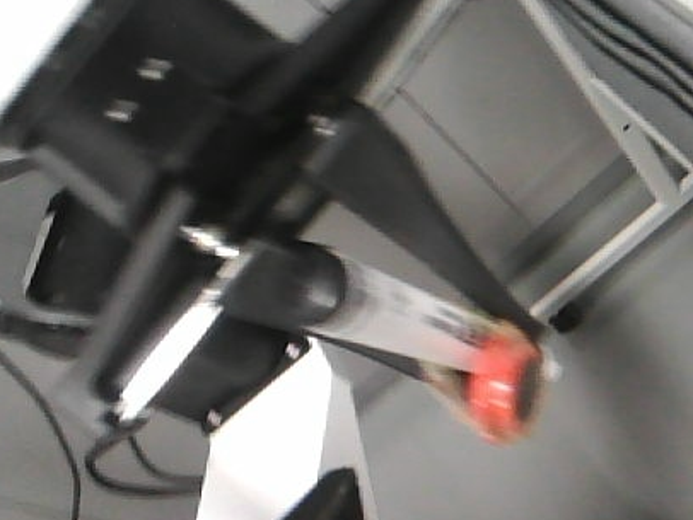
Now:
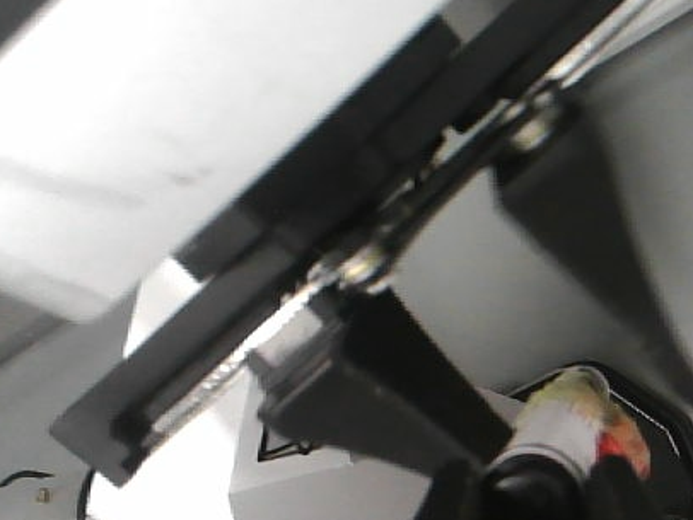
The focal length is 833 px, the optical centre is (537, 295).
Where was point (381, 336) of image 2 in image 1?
moved
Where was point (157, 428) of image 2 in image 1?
moved
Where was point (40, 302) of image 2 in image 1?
moved
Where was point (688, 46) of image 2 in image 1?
[674, 249]
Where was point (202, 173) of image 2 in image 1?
moved
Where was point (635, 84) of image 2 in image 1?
[634, 289]
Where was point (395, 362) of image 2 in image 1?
moved
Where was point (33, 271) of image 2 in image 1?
moved
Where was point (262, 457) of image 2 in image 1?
out of view
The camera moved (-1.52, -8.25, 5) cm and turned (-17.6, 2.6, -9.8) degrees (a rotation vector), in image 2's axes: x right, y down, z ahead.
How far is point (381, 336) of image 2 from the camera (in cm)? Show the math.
In image 1: it moved, so can't triangulate
Depth ~ 16.3 cm
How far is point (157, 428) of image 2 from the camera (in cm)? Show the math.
In image 1: it moved, so can't triangulate
Depth ~ 16.4 cm
